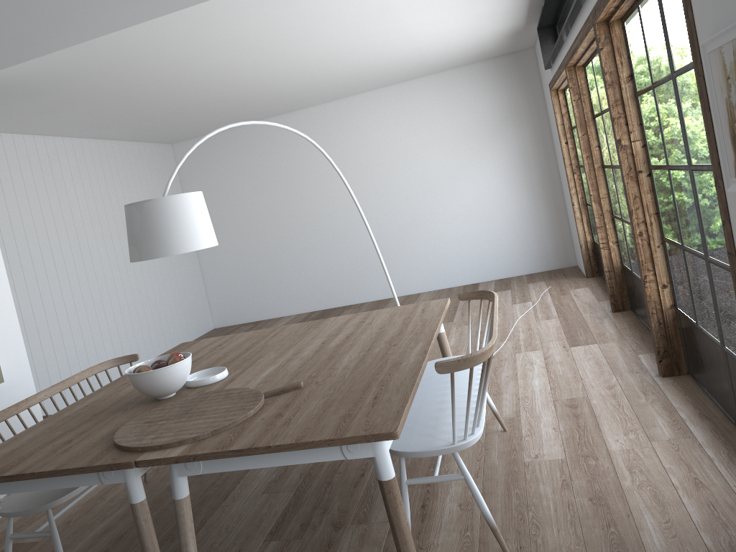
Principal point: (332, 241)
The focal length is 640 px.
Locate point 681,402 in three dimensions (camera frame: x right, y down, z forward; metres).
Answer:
(1.91, 0.88, 3.46)

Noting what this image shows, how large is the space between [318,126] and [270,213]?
1420 mm

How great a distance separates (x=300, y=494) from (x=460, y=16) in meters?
4.28

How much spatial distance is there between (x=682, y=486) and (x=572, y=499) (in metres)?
0.45

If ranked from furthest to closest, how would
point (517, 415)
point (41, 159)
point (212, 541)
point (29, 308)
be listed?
point (41, 159)
point (29, 308)
point (517, 415)
point (212, 541)

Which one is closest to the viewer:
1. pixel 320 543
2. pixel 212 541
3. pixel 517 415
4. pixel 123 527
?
pixel 320 543

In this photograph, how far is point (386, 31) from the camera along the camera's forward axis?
560cm

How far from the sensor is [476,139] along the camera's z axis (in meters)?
8.33

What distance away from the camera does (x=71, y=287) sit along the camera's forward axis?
6775 mm

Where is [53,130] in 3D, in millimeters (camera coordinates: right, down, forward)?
(-2920, -1170, 6666)

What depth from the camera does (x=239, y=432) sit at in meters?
2.25

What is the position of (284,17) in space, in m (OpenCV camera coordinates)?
(-0.34, -1.61, 4.57)

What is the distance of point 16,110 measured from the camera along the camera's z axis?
18.1ft

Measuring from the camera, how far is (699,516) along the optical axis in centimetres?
242

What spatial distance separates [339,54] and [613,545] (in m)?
4.86

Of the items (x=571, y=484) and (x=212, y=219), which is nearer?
(x=571, y=484)

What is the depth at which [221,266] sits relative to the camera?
31.1 ft

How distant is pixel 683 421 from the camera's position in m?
3.23

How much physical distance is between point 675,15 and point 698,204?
0.85 meters

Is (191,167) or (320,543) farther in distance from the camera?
(191,167)

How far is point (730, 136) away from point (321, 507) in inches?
95.1

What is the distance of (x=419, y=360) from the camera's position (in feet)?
8.71
